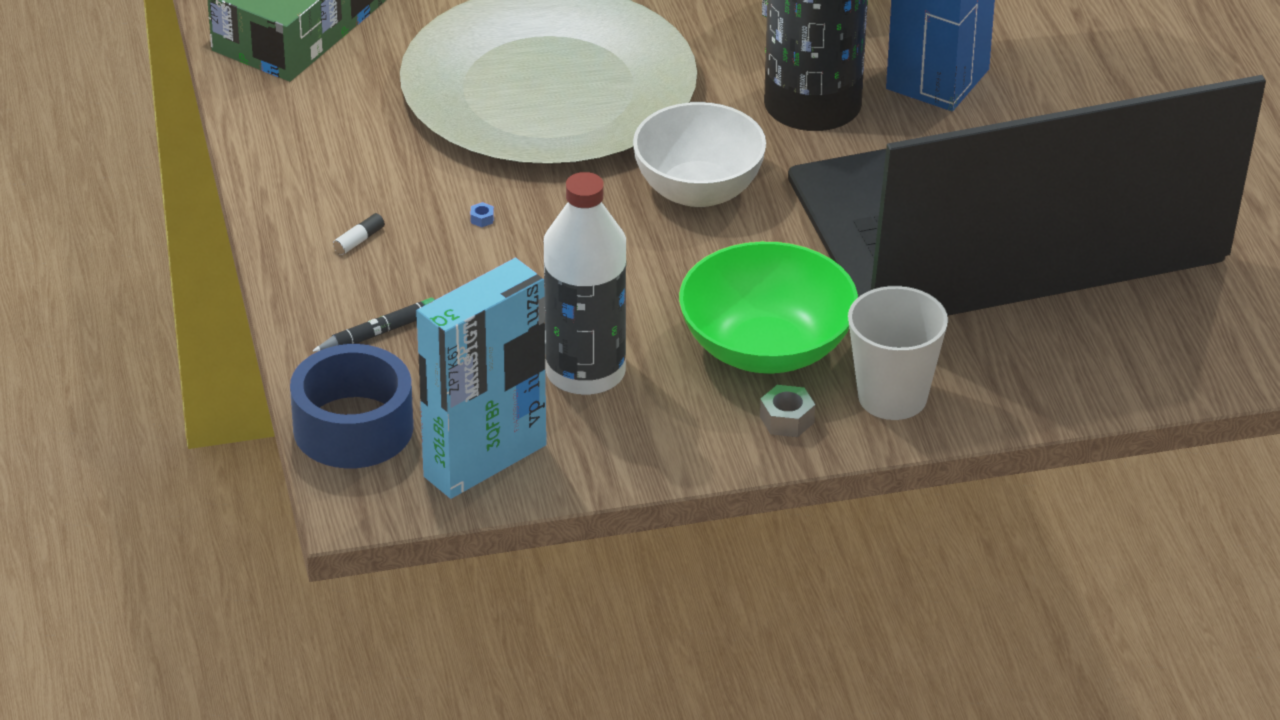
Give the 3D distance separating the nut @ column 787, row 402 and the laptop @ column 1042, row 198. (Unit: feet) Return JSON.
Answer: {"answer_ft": 0.9}
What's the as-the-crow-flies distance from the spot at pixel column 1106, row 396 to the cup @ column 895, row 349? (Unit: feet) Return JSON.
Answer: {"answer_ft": 0.7}
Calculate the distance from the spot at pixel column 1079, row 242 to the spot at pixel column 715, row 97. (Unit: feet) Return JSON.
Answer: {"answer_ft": 1.4}
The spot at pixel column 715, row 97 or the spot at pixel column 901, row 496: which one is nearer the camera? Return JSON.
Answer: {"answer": "spot at pixel column 715, row 97"}
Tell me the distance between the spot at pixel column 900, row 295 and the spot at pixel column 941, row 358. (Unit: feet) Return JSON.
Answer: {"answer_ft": 0.3}
